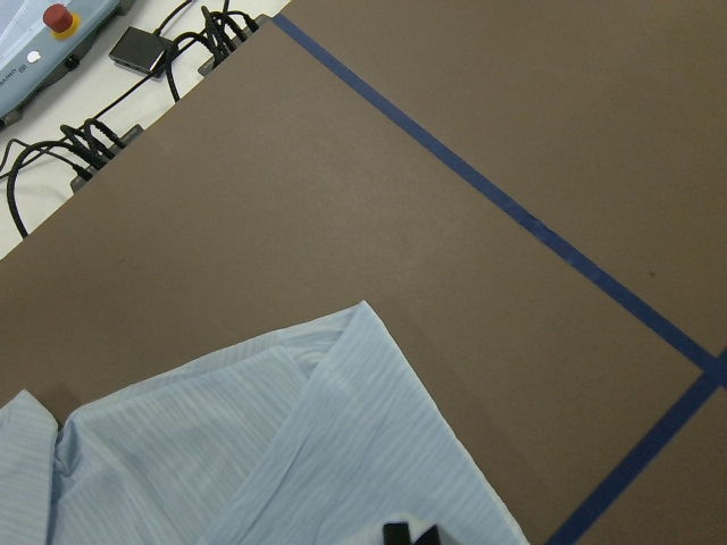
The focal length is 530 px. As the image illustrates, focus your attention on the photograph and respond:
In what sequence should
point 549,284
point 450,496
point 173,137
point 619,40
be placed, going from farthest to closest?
point 173,137 > point 619,40 > point 549,284 > point 450,496

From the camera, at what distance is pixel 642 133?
333 mm

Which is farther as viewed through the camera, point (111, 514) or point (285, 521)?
point (111, 514)

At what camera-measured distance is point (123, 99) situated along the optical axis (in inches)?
22.65

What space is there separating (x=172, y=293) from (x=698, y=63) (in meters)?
0.384

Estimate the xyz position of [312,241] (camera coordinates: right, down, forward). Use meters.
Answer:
(-0.035, -0.020, 0.357)

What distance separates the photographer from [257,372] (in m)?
0.331

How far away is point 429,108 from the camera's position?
373 millimetres

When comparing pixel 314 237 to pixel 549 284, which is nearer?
pixel 549 284

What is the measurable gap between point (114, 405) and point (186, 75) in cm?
36.0

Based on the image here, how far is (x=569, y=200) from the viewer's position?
328mm

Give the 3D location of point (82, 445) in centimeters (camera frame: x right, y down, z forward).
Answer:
(-18.1, 11.2, 33.7)

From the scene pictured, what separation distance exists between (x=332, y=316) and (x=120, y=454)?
0.159 metres

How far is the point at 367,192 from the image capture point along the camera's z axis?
361 mm

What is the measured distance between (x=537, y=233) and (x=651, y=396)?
0.111 m

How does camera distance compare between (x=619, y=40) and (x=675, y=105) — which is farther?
(x=619, y=40)

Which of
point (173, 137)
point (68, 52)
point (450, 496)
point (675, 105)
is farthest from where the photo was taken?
point (68, 52)

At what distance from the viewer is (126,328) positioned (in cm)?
36.4

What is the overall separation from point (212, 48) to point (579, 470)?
45.1cm

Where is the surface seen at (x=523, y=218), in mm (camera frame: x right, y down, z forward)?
(100, -33, 332)

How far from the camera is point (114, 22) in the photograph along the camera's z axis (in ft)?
2.043

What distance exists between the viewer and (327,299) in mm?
341

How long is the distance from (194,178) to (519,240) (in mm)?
240
